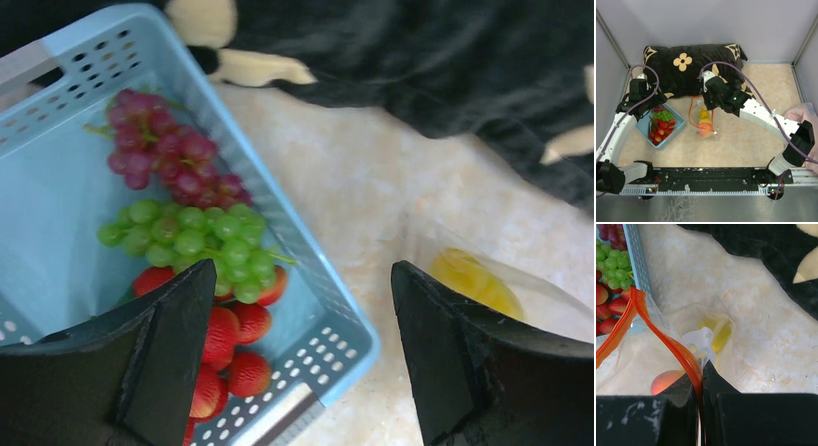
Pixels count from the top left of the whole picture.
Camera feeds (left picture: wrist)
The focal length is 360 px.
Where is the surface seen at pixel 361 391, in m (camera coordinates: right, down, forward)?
(0.061, 0.173, 0.372)

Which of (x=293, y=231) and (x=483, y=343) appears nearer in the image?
(x=483, y=343)

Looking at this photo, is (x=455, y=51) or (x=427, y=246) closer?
(x=455, y=51)

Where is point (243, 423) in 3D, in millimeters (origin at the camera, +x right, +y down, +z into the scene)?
(-45, 156, 281)

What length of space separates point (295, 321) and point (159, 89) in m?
0.233

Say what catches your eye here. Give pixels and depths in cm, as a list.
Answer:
- light blue basket [320, 283]: 29.7 cm

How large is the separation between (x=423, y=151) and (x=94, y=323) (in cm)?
35.7

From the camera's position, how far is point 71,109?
26.3cm

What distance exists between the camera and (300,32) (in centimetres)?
23.4

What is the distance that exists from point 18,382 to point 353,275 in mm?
326

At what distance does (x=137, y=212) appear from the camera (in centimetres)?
25.1

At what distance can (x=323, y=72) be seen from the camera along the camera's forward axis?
0.912 feet

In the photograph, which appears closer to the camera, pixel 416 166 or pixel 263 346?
pixel 263 346

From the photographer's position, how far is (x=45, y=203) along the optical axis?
0.891 feet

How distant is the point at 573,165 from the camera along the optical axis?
35.6 centimetres

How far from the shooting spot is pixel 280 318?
0.336m

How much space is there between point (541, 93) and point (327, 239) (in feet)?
0.690

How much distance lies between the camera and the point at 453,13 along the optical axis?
222 millimetres
